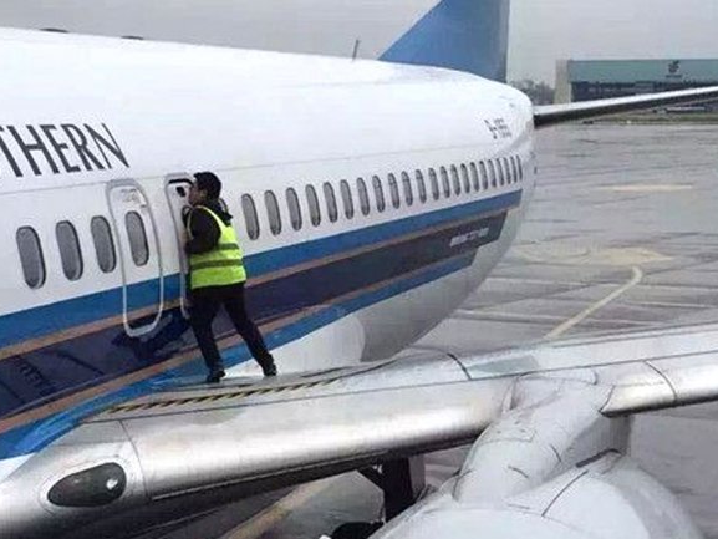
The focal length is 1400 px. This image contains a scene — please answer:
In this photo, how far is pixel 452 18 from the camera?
2064 cm

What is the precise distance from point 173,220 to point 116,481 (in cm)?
221

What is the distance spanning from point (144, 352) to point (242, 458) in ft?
3.98

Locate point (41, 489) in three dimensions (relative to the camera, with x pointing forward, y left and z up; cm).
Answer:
(699, 157, -109)

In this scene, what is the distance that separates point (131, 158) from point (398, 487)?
11.1 feet

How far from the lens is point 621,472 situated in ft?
24.7

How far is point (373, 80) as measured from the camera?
46.8 feet

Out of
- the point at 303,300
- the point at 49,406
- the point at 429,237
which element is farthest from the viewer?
the point at 429,237

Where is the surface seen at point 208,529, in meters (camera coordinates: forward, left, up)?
(11.04, 1.18, -2.04)

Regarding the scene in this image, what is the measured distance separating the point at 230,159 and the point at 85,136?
178cm

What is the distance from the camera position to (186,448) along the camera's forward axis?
747cm

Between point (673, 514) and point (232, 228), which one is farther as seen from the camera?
point (232, 228)

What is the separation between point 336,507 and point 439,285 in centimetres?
352

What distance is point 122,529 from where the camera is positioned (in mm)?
7635

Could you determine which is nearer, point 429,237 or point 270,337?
point 270,337

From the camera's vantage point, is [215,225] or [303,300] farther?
[303,300]

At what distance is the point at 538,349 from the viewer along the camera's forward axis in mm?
9465

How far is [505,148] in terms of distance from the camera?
16.9 meters

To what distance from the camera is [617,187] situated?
50.2 m

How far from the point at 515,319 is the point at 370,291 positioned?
866cm

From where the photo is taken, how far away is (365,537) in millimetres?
10385

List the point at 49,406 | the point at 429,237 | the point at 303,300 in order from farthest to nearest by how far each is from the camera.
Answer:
the point at 429,237 → the point at 303,300 → the point at 49,406

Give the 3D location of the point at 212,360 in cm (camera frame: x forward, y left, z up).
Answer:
(911, 95, -59)
